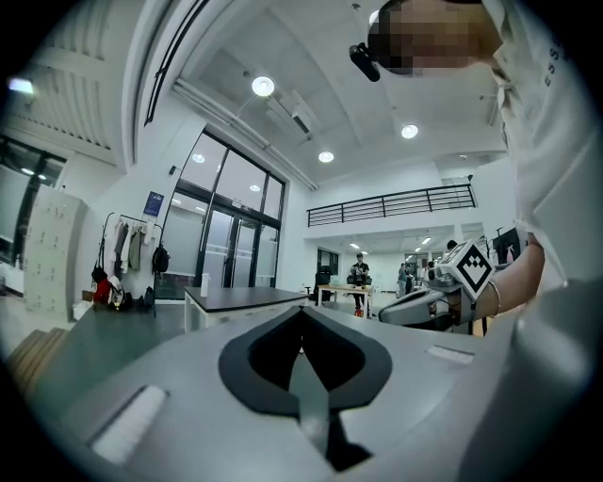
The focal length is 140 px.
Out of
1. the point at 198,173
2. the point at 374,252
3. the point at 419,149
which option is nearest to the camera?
the point at 198,173

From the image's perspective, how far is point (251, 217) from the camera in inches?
164.29

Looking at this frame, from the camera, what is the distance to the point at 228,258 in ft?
11.490

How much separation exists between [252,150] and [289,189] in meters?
1.991

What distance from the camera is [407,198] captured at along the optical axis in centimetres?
390.3

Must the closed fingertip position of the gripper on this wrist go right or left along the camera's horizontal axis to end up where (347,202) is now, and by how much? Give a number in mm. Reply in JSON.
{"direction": "right", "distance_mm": 1734}

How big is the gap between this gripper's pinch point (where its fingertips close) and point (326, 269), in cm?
371.7

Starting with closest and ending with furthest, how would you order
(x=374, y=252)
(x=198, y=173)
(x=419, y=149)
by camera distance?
(x=198, y=173) → (x=419, y=149) → (x=374, y=252)

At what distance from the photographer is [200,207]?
297.0 cm

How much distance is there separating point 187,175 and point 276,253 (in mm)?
3555

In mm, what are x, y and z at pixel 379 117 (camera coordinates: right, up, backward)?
(2511, 3893, -3403)

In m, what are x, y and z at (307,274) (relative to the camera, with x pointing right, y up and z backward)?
(0.278, -1.542, -5.890)

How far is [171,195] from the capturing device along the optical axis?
222.7cm

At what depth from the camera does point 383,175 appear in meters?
4.666

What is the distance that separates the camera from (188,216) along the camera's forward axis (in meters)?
2.749

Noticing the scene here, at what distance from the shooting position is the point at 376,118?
346.0 cm

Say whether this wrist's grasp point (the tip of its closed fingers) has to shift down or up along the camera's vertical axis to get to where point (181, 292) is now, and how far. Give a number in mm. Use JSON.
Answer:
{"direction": "down", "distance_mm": 1144}

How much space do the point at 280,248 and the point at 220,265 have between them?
2.115m

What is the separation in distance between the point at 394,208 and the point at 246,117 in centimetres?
559.3

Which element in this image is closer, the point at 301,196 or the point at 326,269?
the point at 326,269

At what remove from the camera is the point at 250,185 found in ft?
13.930

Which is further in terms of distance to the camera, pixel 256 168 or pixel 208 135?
pixel 256 168

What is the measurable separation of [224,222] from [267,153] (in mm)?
2734

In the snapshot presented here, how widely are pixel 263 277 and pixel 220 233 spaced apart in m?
1.927

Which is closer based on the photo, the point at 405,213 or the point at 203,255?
the point at 203,255

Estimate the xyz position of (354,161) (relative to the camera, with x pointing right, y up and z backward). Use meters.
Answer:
(2.211, 3.164, -5.251)

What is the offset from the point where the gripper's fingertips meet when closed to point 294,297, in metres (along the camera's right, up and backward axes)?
(-0.078, -0.580, -1.345)
